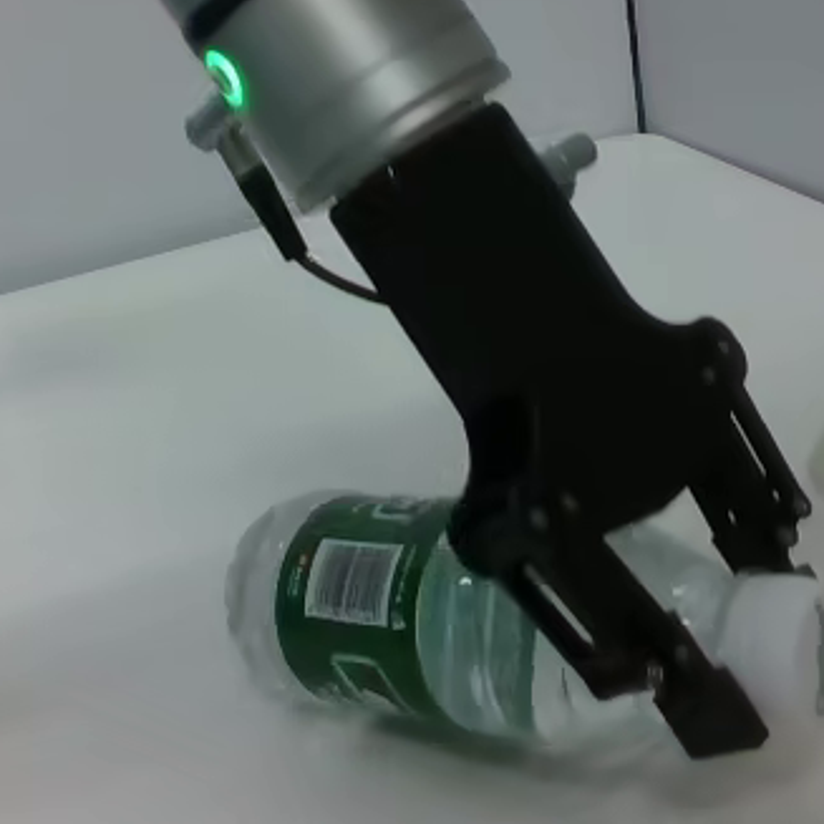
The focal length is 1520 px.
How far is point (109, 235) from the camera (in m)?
0.850
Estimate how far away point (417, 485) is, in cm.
56.1
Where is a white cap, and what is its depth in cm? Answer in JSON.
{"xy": [784, 648], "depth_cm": 31.6}
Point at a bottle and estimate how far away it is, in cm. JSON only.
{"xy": [354, 603], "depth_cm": 39.9}
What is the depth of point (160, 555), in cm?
54.3
